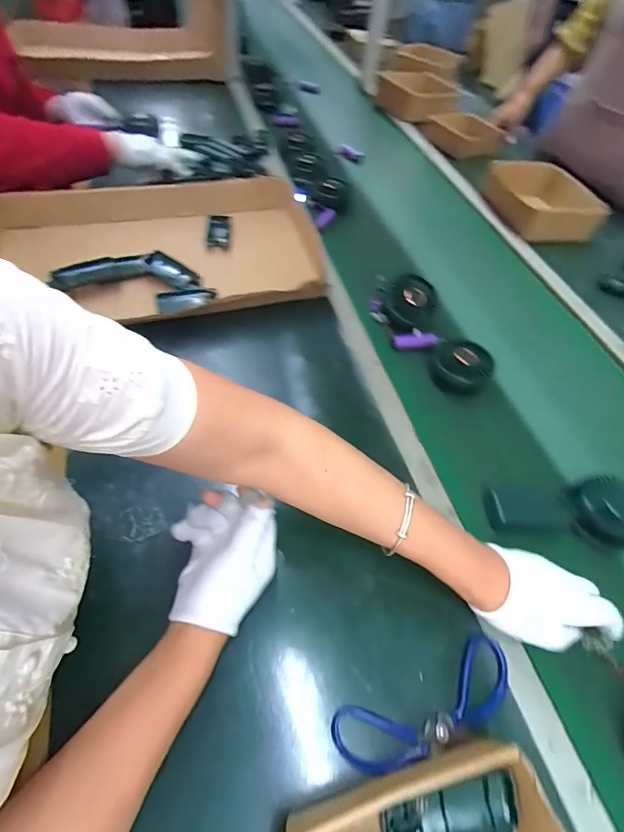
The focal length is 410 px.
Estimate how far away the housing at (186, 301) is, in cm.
63.2
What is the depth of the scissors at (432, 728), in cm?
35.5
